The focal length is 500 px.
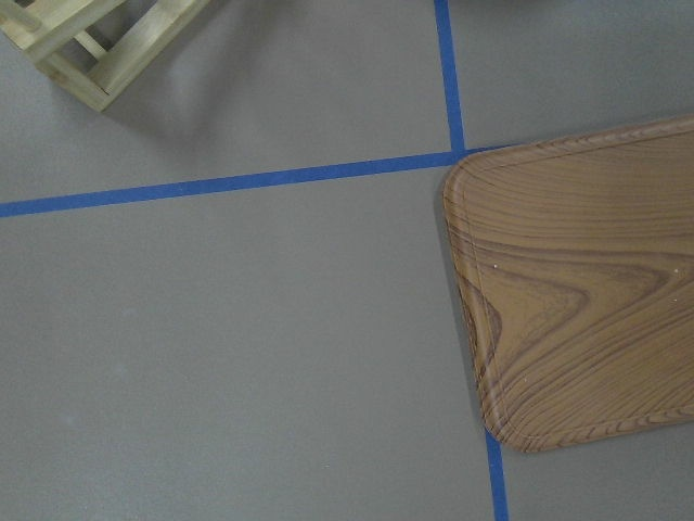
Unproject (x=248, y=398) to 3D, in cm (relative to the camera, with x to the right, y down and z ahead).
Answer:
(-7.2, 9.9, 36.8)

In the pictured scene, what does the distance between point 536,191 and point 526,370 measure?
0.127 metres

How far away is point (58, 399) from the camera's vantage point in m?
0.367

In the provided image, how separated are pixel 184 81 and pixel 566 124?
0.921ft

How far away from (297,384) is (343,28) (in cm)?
26.2

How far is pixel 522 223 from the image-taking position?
358mm

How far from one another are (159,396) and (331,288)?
148mm

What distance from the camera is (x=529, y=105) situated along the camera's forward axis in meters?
0.370

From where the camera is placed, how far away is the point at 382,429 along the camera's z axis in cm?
36.8

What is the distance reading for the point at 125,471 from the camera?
0.367m

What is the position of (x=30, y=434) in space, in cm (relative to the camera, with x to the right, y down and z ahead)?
(-23.1, 12.5, 36.7)

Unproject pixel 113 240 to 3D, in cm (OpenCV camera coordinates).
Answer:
(-17.1, -1.7, 36.8)

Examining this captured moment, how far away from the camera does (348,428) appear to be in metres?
0.368

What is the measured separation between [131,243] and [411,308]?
0.687 ft

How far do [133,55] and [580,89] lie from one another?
12.63 inches

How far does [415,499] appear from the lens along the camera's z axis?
36.8cm

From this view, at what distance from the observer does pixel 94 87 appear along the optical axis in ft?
1.106

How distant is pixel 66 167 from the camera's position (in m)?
0.368
